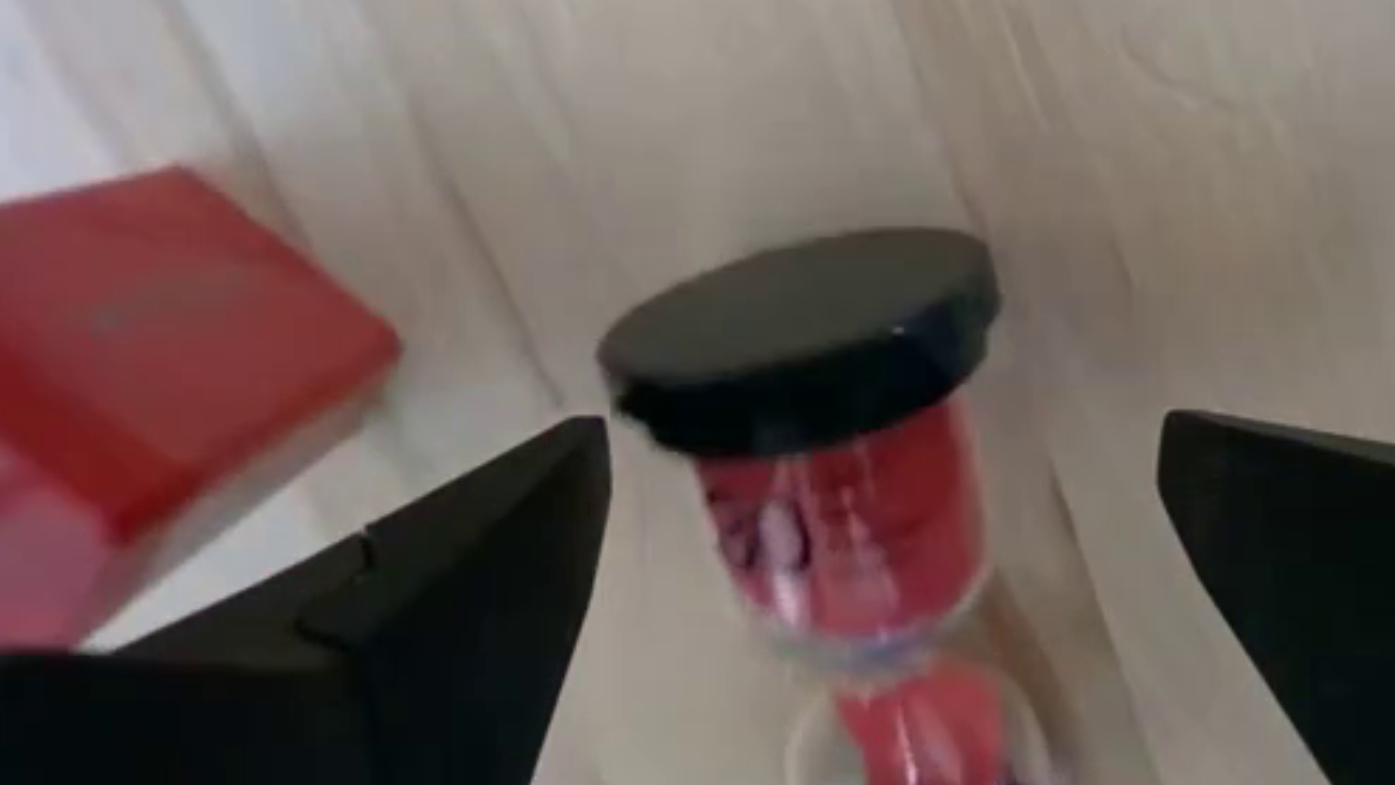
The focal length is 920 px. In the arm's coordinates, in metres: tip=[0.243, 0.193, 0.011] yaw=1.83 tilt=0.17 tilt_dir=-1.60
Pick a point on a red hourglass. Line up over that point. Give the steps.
Red hourglass: pixel (820, 475)
Spot straight below the gripper: (900, 462)
Offset right in the image: about -0.007 m
Offset up in the image: about 0.003 m
Image right, in the arm's axes = (cos(yaw), sin(yaw)) = (cos(1.83), sin(1.83)) = (-0.256, 0.967)
Image up, in the arm's axes = (-sin(yaw), cos(yaw)) = (-0.967, -0.256)
Move = offset right * image right + offset up * image up = -0.007 * (-0.256, 0.967) + 0.003 * (-0.967, -0.256) = (-0.001, -0.008) m
Target = tip + move = (0.243, 0.193) + (-0.001, -0.008) = (0.242, 0.185) m
Distance to move = sqrt((-0.001)^2 + (-0.008)^2) = 0.008 m
Lined up to begin with (within 0.02 m)? 0.008 < 0.02, so yes
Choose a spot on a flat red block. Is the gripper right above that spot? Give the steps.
Flat red block: pixel (105, 374)
Spot straight below the gripper: (900, 462)
Offset right in the image: about -0.088 m
Offset up in the image: about 0.012 m
Image right, in the arm's axes = (cos(yaw), sin(yaw)) = (cos(1.83), sin(1.83)) = (-0.256, 0.967)
Image up, in the arm's axes = (-sin(yaw), cos(yaw)) = (-0.967, -0.256)
Move = offset right * image right + offset up * image up = -0.088 * (-0.256, 0.967) + 0.012 * (-0.967, -0.256) = (0.011, -0.088) m
Target = tip + move = (0.243, 0.193) + (0.011, -0.088) = (0.254, 0.105) m
Distance to move = sqrt(0.011^2 + (-0.088)^2) = 0.089 m
Lined up (within 0.02 m)? 0.089 >= 0.02, so no
